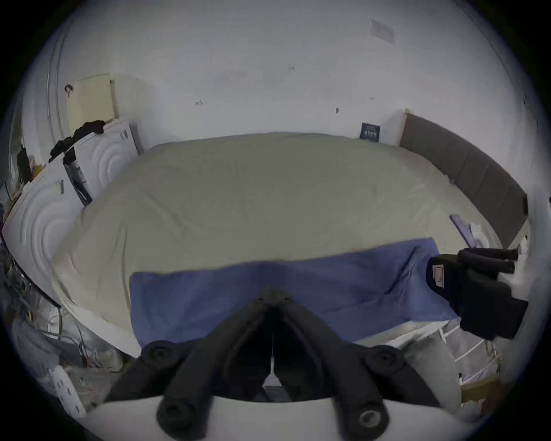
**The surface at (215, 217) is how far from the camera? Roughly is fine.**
About 0.37 meters.

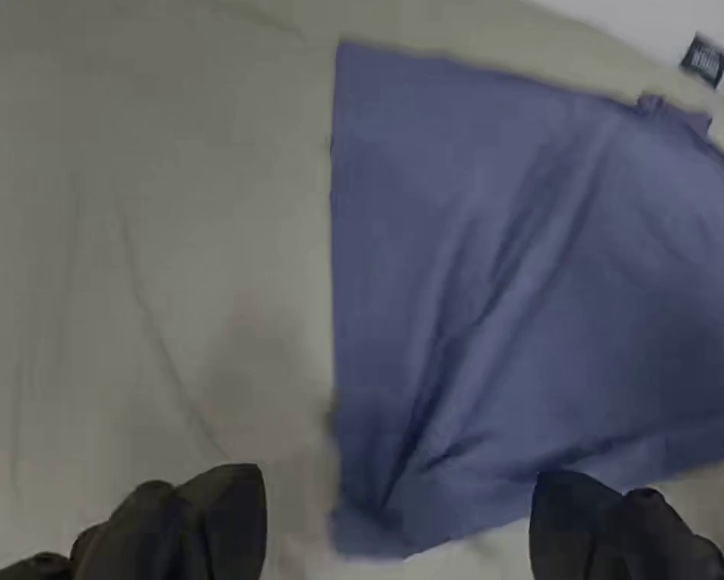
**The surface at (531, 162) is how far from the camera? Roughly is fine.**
About 0.38 meters.

